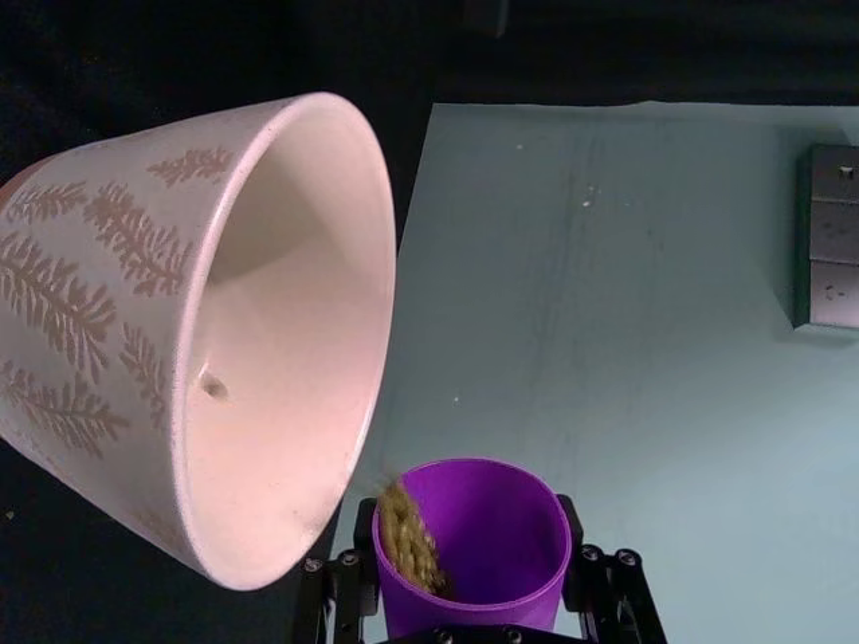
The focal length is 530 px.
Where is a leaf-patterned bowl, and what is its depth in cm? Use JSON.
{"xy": [216, 337], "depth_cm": 20.8}
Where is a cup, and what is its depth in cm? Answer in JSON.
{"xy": [470, 544], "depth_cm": 16.6}
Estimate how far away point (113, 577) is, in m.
0.202
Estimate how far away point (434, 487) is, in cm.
16.2
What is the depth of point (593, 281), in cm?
76.6
